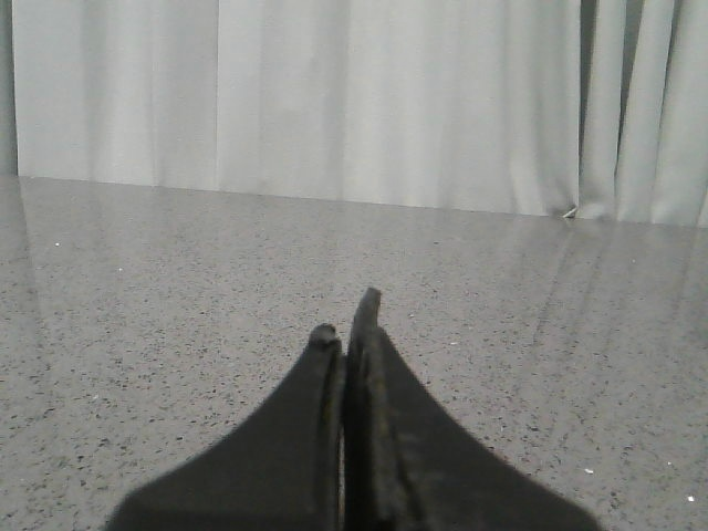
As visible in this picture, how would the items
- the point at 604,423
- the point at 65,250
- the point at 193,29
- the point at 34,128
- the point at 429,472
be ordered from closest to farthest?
1. the point at 429,472
2. the point at 604,423
3. the point at 65,250
4. the point at 193,29
5. the point at 34,128

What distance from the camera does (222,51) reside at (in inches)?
28.97

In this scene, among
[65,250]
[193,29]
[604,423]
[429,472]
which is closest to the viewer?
[429,472]

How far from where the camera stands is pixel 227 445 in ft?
0.223

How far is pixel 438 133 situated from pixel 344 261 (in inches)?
12.41

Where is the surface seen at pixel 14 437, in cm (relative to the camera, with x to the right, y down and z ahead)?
(-15.9, 9.2, 25.6)

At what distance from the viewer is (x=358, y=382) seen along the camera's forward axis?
0.096 meters

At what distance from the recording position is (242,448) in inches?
2.63

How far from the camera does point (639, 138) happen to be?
0.765 metres

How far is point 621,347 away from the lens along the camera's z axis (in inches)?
15.42

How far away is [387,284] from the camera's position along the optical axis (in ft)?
1.572

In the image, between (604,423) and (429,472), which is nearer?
(429,472)

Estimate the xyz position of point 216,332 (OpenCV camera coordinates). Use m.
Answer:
(-0.095, 0.062, 0.371)

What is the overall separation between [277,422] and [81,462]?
21.4cm

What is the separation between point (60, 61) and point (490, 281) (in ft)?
2.122

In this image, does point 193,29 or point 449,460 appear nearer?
point 449,460

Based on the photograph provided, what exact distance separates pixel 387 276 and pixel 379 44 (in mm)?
375

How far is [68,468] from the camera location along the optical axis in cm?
23.9

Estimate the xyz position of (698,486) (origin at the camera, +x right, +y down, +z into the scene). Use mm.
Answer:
(161, 115, 255)

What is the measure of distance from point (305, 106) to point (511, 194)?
321 mm

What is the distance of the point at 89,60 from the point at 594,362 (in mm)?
724

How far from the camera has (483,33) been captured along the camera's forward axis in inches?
28.43

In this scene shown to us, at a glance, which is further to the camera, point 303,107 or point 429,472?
point 303,107
